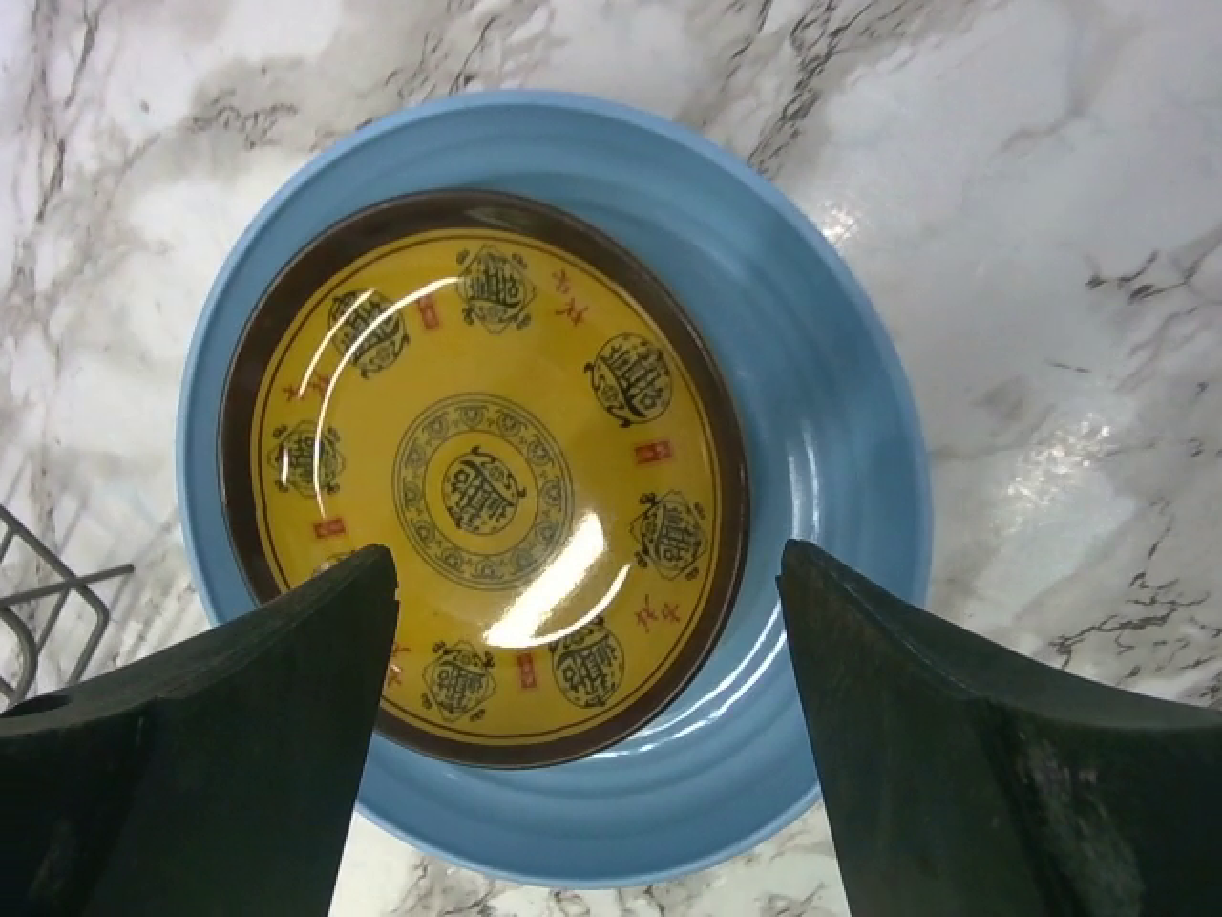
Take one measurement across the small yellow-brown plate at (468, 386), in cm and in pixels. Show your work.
True size: about 14.5 cm
Opposite edges: (294, 262), (684, 682)
Size in the image = sqrt((684 - 294)^2 + (682 - 262)^2) = 573 px
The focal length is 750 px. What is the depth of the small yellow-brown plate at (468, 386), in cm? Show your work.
Depth = focal length * true size / size in the image = 750 * 14.5 / 573 = 19.0 cm
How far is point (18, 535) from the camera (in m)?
0.289
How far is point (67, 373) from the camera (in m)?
0.270
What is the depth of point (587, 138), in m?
0.164
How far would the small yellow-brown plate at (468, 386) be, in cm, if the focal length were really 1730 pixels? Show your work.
Depth = focal length * true size / size in the image = 1730 * 14.5 / 573 = 43.8 cm
